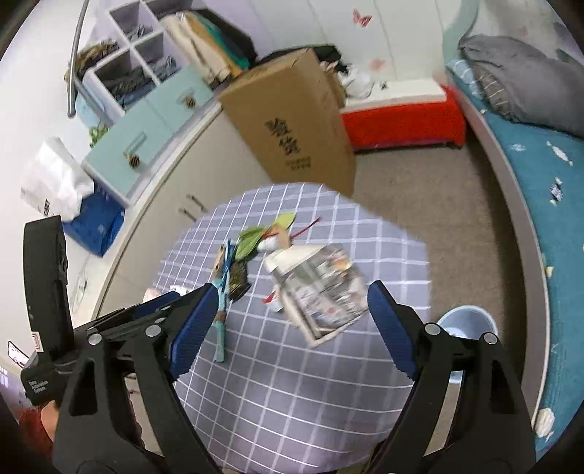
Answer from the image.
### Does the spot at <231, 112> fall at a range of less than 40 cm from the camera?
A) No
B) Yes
A

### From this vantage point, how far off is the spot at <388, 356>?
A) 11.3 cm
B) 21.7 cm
B

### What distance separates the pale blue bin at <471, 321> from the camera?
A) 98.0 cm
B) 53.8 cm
B

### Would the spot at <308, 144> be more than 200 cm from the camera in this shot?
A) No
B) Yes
A

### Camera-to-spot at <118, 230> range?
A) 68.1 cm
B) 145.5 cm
A

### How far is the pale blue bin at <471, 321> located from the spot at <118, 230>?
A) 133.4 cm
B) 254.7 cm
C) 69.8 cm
A

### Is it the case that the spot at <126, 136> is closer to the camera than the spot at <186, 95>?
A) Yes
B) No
A

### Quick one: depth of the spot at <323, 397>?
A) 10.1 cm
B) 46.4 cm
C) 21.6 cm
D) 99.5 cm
C

